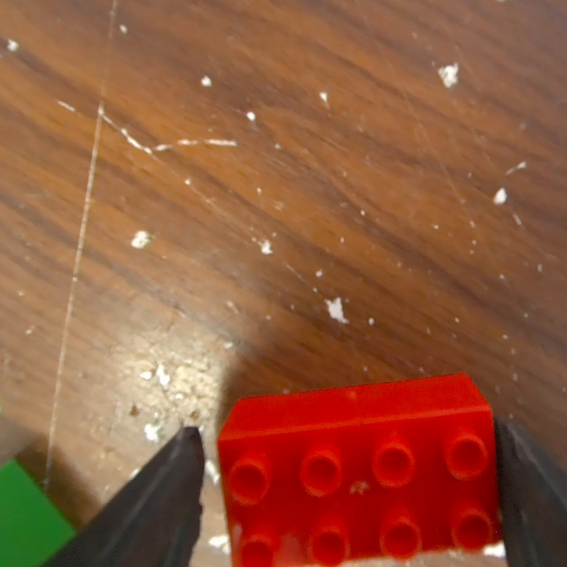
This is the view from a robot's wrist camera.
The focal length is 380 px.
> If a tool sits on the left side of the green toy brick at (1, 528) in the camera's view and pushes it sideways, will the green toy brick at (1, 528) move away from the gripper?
No
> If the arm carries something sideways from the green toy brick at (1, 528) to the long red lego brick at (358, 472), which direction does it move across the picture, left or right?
Right
